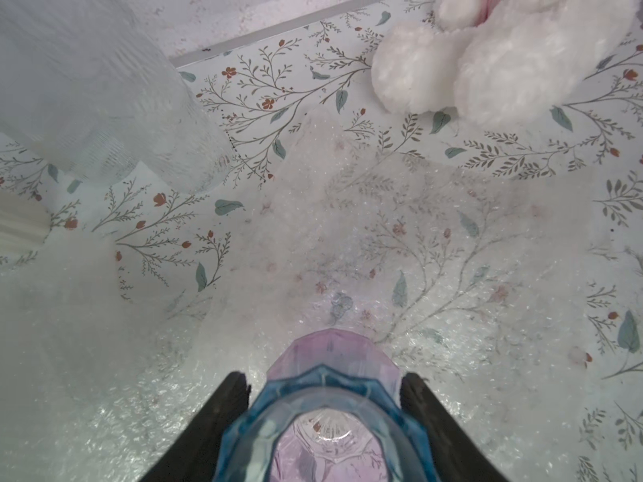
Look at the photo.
**Question:** Compute the depth of the spot at pixel (48,170) in camera coordinates. Give it in centimetres.
**Answer:** It's 34 centimeters away.

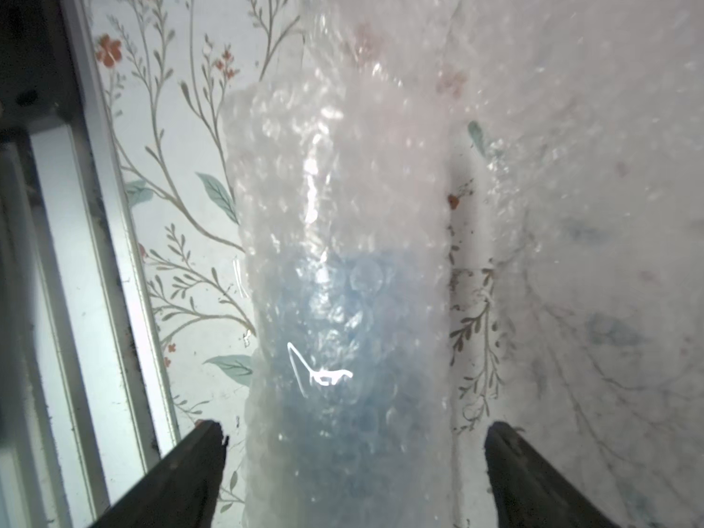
**Question:** Compute the depth of the spot at pixel (483,419) in camera coordinates. Give it in centimetres.
**Answer:** It's 15 centimeters away.

